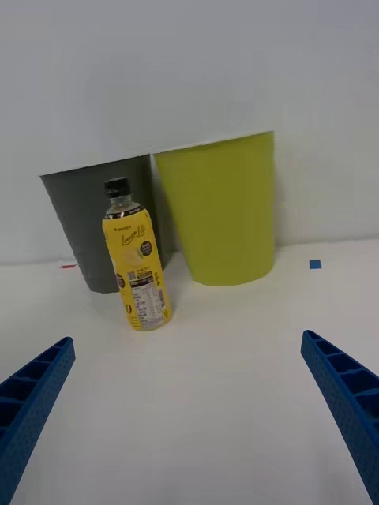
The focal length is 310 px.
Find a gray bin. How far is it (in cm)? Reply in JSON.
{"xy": [96, 222], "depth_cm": 51.1}
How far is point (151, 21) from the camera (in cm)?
54.5
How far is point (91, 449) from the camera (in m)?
0.27
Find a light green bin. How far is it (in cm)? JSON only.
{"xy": [223, 207], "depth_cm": 46.0}
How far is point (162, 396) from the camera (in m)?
0.32
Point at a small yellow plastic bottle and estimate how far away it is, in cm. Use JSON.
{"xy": [136, 264], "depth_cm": 39.6}
